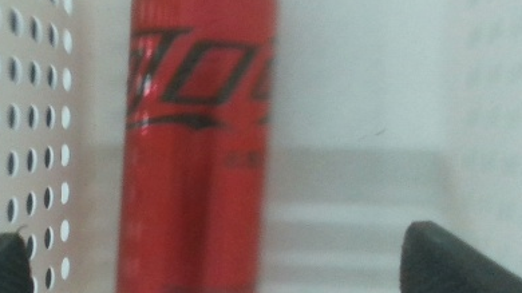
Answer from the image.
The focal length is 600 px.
Forward gap along the gripper's axis between gripper tips and the can at (198, 146)?
Answer:
Approx. 3.7 inches
